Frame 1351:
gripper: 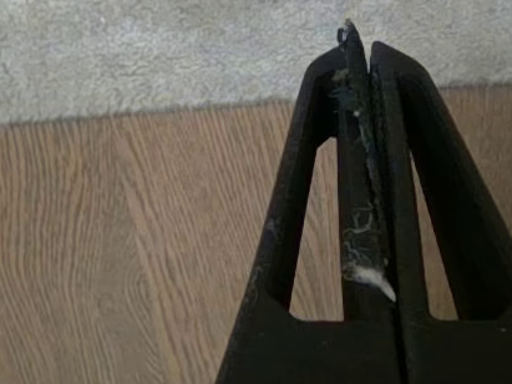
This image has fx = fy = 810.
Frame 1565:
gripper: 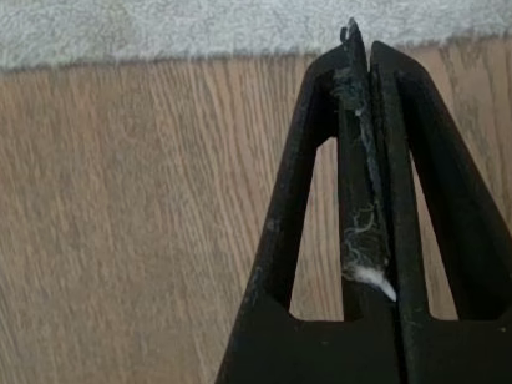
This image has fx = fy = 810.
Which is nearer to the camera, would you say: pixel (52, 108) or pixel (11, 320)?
pixel (52, 108)
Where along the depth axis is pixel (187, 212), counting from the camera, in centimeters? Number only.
55.3
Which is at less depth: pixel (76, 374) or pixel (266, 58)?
pixel (266, 58)
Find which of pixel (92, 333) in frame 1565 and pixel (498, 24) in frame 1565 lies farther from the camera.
pixel (92, 333) in frame 1565
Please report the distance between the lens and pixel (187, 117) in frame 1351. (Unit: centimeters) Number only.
51.9
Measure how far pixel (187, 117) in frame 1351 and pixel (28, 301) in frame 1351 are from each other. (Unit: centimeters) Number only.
19.3
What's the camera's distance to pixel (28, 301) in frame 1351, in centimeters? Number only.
60.3
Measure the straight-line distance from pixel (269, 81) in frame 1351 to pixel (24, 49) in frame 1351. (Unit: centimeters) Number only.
15.2
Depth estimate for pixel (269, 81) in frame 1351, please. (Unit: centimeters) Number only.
49.5
